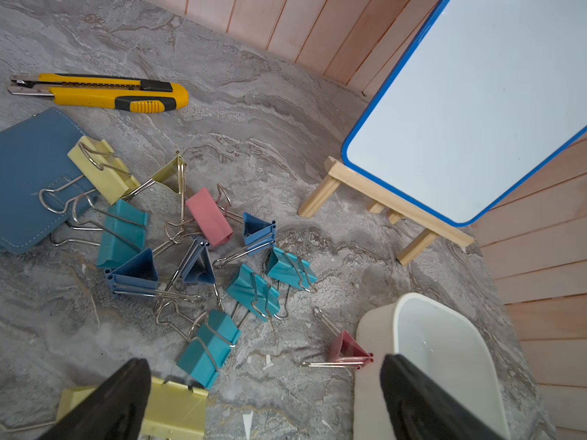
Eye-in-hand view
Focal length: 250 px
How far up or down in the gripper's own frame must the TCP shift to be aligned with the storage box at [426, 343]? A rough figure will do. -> 20 cm down
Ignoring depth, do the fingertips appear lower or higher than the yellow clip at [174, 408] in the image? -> higher
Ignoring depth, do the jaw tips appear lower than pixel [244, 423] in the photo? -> no
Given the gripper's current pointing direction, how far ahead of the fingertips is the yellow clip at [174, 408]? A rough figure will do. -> 4 cm
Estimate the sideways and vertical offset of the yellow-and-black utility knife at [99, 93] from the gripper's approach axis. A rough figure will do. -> 16 cm left and 9 cm up
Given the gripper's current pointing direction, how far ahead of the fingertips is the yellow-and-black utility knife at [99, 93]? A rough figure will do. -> 21 cm
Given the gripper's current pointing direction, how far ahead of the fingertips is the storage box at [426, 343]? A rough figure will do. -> 17 cm
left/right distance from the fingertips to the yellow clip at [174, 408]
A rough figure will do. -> 7 cm left
